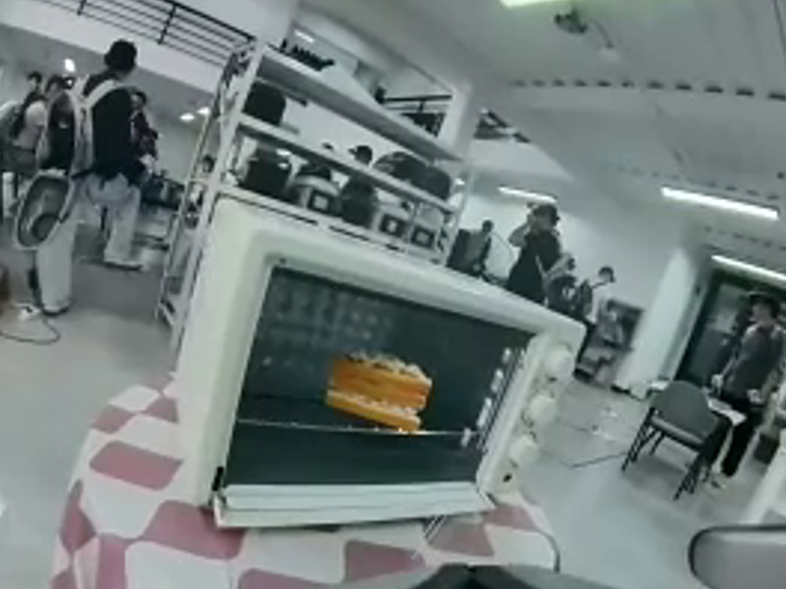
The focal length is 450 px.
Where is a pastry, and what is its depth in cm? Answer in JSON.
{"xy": [376, 391], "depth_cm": 49.1}
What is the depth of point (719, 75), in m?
2.657
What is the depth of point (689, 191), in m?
4.179
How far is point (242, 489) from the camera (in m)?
0.386
